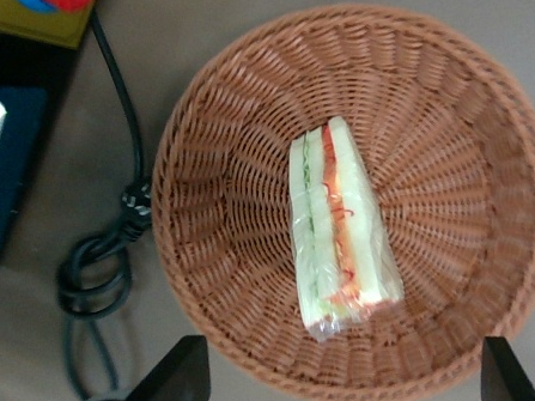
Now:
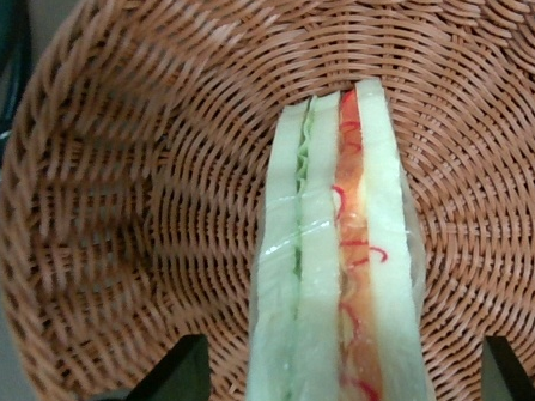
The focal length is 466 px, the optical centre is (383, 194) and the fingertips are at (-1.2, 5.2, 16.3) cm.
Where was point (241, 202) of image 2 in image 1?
[278, 200]
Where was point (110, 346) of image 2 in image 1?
[223, 294]
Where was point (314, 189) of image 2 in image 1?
[313, 186]
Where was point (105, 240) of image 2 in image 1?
[208, 236]
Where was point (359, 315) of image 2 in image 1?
[342, 241]
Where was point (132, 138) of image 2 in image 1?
[210, 175]
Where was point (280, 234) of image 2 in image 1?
[300, 212]
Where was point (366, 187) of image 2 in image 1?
[339, 180]
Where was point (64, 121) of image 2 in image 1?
[176, 174]
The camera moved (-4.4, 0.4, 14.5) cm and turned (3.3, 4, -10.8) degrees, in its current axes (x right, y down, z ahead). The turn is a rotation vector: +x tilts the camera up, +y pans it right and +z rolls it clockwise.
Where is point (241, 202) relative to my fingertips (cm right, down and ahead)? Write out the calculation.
Same point in image 1: (278, 200)
Lens distortion: small
Without the rotation = (278, 200) rotated by (-3.3, -4, 10.8) degrees = (241, 204)
Shift in y = 204 − 202 = 2 px, too small to triangulate
Depth by eye ≈ 22.3 cm
Right of the camera = (x − centre x) × depth / focal length = (241 − 383) × 22.3 / 466 = -6.8 cm
Down from the camera = (y − centre y) × depth / focal length = (202 − 194) × 22.3 / 466 = 0.4 cm
Offset = (right, down, depth) − fingertips = (-6.8, 0.4, 22.3) − (-1.2, 5.2, 16.3) = (-5.6, -4.8, 6.0) cm
Would closing now pinch that exact spot? no
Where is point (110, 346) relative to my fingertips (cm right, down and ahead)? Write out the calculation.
Same point in image 1: (223, 294)
Lens distortion: small
Without the rotation = (223, 294) rotated by (-3.3, -4, 10.8) degrees = (164, 289)
Shift in y = 289 − 346 = -57 px
Pixels from centre = 289 − 194 = 95 px
Depth = (focal length × move down − pixels from centre × move ahead) / shift = (466 × 0.4 − 95 × 14.5) / (-57) = (186.4 − 1377.5) / (-57) = -1191.1 / (-57) = 20.9 cm
Right of the camera ≈ -12.4 cm
Down from the camera ≈ 6.9 cm
Offset = (right, down, depth) − fingertips = (-12.4, 6.9, 20.9) − (-1.2, 5.2, 16.3) = (-11.2, 1.7, 4.6) cm
Would closing now pinch that exact spot? no
